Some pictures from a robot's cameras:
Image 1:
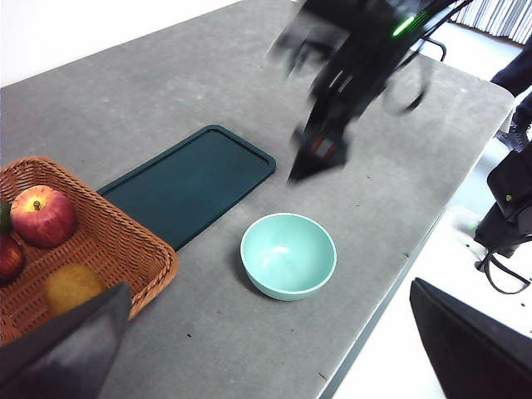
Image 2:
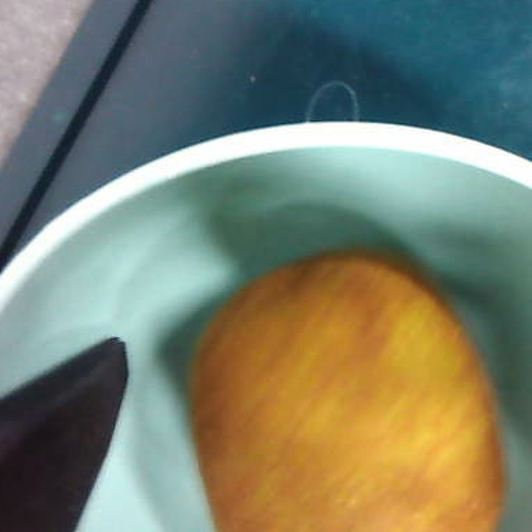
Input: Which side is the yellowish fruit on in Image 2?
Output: Right
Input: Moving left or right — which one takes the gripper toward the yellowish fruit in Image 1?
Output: Left
